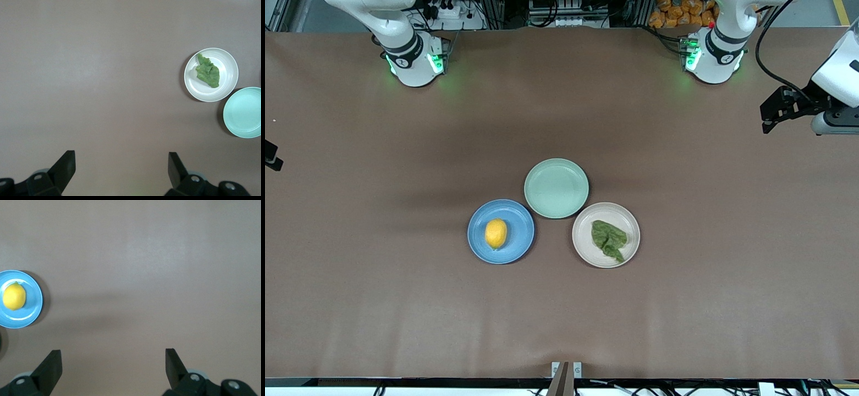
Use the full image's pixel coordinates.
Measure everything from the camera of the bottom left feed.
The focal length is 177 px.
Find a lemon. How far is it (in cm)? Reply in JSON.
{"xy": [14, 296], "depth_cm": 54.8}
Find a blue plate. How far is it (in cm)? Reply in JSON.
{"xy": [32, 309], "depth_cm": 60.2}
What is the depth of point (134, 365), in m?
0.625
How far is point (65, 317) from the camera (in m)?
0.614
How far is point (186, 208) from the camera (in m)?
0.586
